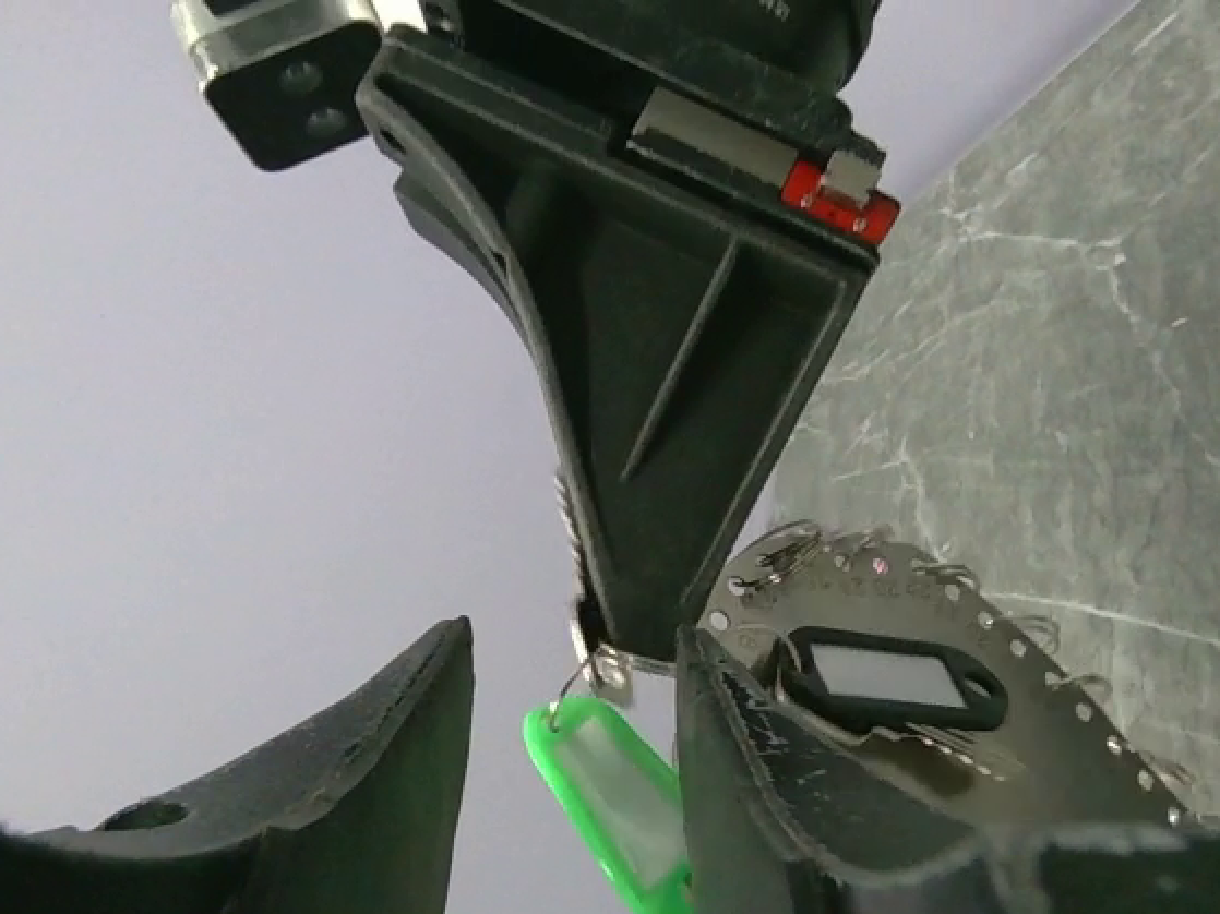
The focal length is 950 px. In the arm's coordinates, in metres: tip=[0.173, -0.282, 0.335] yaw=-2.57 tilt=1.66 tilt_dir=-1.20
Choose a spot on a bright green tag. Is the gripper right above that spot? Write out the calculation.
Bright green tag: at (605, 773)
Going straight down, the gripper lands: right of the picture
Error right in the picture ~ -0.028 m
Error up in the picture ~ 0.000 m
Picture right, in the arm's axes = (cos(yaw), sin(yaw)) = (cos(-2.57), sin(-2.57)) = (-0.841, -0.541)
Picture up, in the arm's axes = (-sin(yaw), cos(yaw)) = (0.541, -0.841)
Move = error right * picture right + error up * picture up = -0.028 * (-0.841, -0.541) + 0.000 * (0.541, -0.841) = (0.024, 0.015) m
Goal = tip + move = (0.173, -0.282) + (0.024, 0.015) = (0.197, -0.267) m
Length of the move = sqrt(0.024**2 + 0.015**2) = 0.028 m
Lined up (within 0.02 m)? 0.028 >= 0.02, so no
